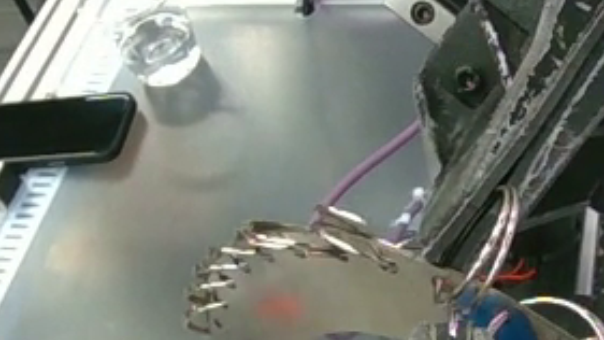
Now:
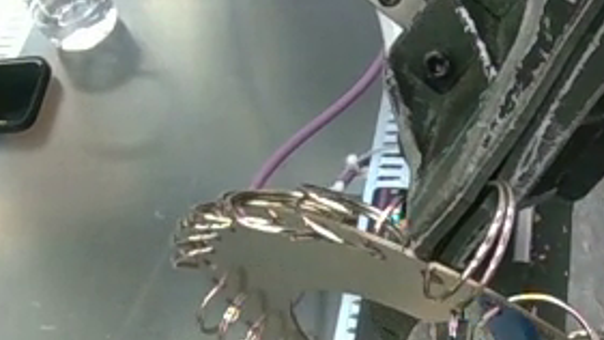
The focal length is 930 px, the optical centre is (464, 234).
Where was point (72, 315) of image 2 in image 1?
[146, 338]
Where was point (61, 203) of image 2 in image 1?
[141, 231]
